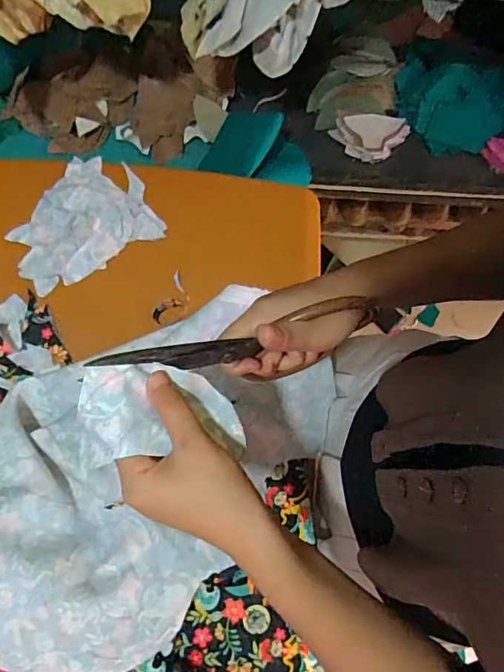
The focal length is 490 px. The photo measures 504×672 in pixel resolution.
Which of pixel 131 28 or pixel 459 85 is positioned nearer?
pixel 131 28

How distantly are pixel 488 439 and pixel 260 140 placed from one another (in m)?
0.56

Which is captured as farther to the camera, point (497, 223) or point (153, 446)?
point (497, 223)

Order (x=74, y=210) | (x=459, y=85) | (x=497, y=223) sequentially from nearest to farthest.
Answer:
(x=497, y=223), (x=74, y=210), (x=459, y=85)

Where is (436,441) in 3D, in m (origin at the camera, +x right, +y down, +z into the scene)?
(0.111, 0.064, 0.290)

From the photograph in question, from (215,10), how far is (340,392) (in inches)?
17.01

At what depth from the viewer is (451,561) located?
0.819ft

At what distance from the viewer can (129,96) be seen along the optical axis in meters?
0.77

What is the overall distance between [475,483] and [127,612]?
0.36 meters

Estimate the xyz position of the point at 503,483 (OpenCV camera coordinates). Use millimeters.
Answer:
(118, 70, 226)

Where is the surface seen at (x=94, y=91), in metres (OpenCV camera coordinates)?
(-0.236, -0.364, 0.761)

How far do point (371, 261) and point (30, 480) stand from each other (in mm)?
381

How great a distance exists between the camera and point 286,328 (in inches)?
11.75

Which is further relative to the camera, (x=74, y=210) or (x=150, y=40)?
(x=150, y=40)

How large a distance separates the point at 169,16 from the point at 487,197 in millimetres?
565

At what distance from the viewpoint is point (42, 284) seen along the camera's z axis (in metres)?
0.60

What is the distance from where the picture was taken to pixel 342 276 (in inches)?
13.77

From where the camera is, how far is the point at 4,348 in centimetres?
55.7

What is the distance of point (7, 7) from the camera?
0.55 metres

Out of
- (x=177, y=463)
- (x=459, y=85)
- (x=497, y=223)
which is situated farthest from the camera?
(x=459, y=85)

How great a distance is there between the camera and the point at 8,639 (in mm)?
423

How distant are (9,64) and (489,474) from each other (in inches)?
32.32

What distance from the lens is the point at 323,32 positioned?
0.72 meters
